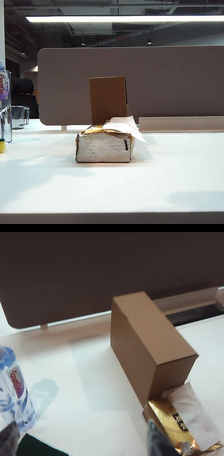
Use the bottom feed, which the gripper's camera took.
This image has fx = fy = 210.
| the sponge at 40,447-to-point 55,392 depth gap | 4.9 in. |
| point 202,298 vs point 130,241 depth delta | 10.6 in. |
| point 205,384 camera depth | 23.1 in. |
